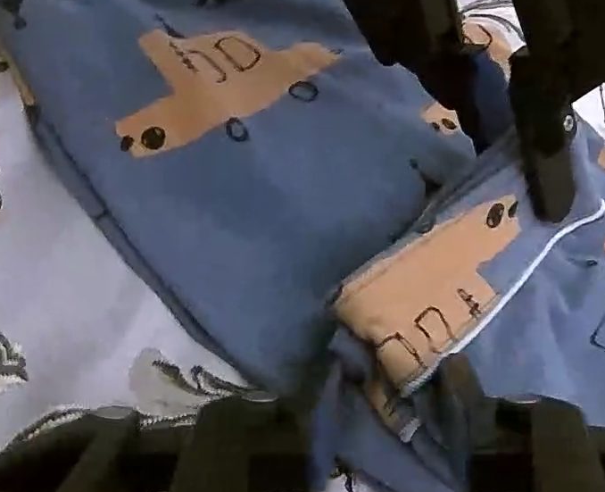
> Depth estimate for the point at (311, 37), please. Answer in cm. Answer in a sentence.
The z-distance from the camera to the point at (311, 37) is 24.8 cm.
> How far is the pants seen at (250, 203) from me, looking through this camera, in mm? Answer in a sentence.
The z-distance from the camera to the pants seen at (250, 203) is 190 mm.
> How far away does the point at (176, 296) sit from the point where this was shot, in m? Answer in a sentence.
Looking through the camera, the point at (176, 296) is about 0.160 m away.
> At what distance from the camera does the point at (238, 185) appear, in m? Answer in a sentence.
From where the picture was taken, the point at (238, 185) is about 0.191 m away.
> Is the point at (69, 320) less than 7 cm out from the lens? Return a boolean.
false
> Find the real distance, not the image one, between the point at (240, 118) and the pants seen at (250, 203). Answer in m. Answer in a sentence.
The straight-line distance between the point at (240, 118) and the pants seen at (250, 203) is 0.034 m.
